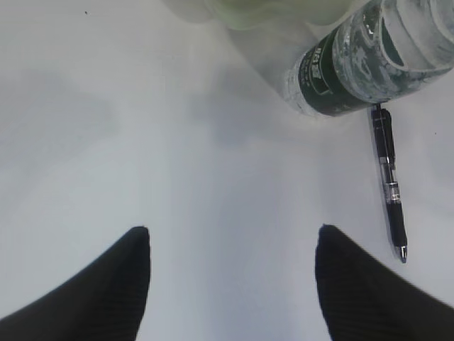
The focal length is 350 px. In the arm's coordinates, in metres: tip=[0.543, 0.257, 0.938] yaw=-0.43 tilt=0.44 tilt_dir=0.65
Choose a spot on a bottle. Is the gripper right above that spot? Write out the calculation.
Bottle: at (369, 64)
Going straight down, the gripper lands at: (186, 202)
Gap right in the picture ≈ 0.084 m
Gap up in the picture ≈ 0.084 m
Picture right, in the arm's axes = (cos(yaw), sin(yaw)) = (cos(-0.43), sin(-0.43)) = (0.909, -0.417)
Picture up, in the arm's axes = (-sin(yaw), cos(yaw)) = (0.417, 0.909)
Move = gap right * picture right + gap up * picture up = 0.084 * (0.909, -0.417) + 0.084 * (0.417, 0.909) = (0.111, 0.041) m
New position = tip + move = (0.543, 0.257) + (0.111, 0.041) = (0.654, 0.298) m
Length of the move = sqrt(0.111^2 + 0.041^2) = 0.118 m
Lined up (within 0.02 m)? 0.118 >= 0.02, so no
